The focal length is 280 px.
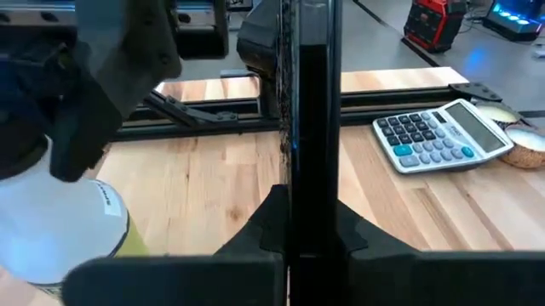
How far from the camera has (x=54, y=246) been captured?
0.145 meters

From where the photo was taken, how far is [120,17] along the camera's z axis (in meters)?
0.115

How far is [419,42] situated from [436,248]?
2.513 m

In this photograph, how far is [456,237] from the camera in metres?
0.296

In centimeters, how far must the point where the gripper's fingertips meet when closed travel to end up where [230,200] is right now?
23.9

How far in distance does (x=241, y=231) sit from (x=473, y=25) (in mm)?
3637

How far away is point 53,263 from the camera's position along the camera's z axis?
14.8cm

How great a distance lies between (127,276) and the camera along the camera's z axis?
0.034 meters

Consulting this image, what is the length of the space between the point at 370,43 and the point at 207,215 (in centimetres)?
253.1

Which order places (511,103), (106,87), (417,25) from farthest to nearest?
(417,25) > (511,103) > (106,87)

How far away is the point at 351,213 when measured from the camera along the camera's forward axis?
7.9 centimetres

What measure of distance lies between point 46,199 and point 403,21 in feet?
11.019

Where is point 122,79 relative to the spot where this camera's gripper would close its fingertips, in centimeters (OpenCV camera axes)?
(-7.7, -5.2, 1.4)

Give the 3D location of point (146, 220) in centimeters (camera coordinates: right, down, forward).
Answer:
(-14.3, 7.8, 31.7)

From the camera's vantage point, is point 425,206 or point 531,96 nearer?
point 425,206

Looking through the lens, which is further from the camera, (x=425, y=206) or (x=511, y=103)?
(x=511, y=103)

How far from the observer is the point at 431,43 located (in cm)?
219.0

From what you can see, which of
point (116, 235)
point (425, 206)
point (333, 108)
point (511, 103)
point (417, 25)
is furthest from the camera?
point (417, 25)

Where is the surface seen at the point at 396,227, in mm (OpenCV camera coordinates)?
(139, 83, 305)

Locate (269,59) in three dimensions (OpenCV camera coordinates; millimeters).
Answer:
(-2, -115, 336)

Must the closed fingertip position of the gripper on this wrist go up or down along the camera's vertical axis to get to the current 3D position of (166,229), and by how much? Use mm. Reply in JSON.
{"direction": "down", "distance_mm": 68}

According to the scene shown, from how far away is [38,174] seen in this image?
0.423 feet

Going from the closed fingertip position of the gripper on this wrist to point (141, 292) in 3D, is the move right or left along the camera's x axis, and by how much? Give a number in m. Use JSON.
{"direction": "left", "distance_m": 0.027}

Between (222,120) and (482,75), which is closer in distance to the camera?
(222,120)

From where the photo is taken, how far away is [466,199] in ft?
1.090

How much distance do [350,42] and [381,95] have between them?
220.1 centimetres

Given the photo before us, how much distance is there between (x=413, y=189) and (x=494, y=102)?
240 millimetres
